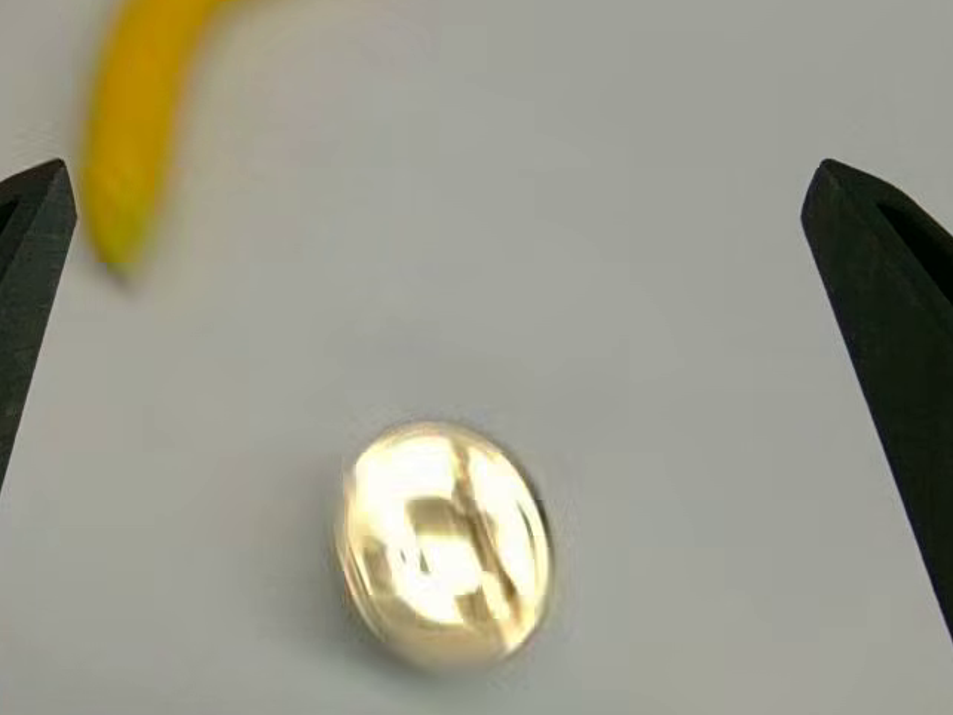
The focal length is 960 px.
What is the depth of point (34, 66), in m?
0.415
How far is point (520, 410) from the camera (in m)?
0.351
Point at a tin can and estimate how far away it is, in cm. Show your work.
Position in the image: (443, 546)
Opposite edges: (437, 423), (448, 666)
Apparent size = sqrt((448 - 437)**2 + (666 - 423)**2) = 243 px
Physical size ~ 7.1 cm
Distance = focal length * physical size / apparent size = 960 * 7.1 / 243 = 28.0 cm
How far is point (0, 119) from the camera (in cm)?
39.8
